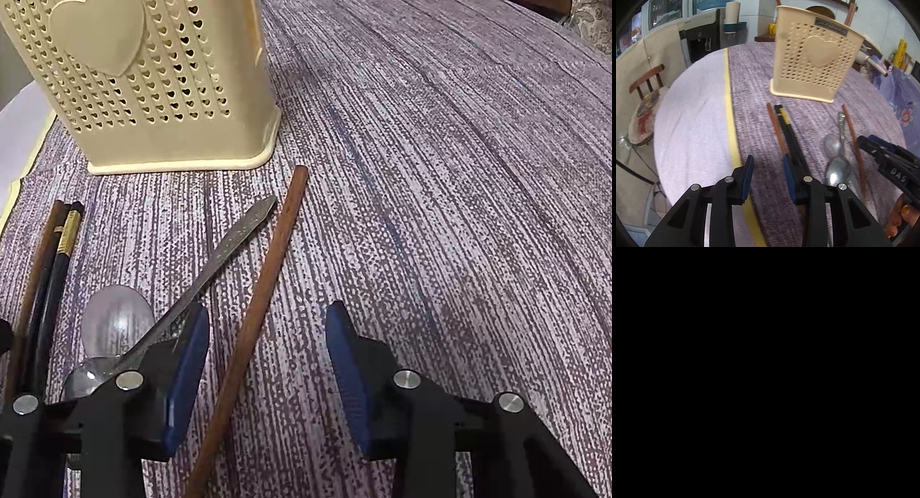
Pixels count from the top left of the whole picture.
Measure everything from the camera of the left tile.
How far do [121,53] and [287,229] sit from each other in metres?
0.116

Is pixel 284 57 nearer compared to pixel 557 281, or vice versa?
pixel 557 281

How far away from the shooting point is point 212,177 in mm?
194

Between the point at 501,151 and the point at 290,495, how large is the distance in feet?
0.660

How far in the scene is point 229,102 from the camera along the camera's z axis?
0.530 feet

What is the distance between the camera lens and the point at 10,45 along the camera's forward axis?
59.3 centimetres

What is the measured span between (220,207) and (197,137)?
1.61 inches

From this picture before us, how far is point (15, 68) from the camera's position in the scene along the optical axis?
0.638m

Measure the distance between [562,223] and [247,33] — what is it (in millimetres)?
183

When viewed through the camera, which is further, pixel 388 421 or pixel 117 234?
pixel 117 234

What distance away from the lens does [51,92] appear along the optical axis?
0.502ft

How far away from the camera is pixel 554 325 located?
0.409 feet

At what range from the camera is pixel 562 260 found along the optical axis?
141mm

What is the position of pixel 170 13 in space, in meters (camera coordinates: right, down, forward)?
(-0.055, -0.098, 0.120)

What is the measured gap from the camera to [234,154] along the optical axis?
0.191m

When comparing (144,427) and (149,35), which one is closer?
(144,427)

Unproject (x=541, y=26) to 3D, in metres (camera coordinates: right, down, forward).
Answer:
(0.295, -0.253, 0.304)

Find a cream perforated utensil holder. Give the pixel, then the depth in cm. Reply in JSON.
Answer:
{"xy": [147, 56], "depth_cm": 13.8}
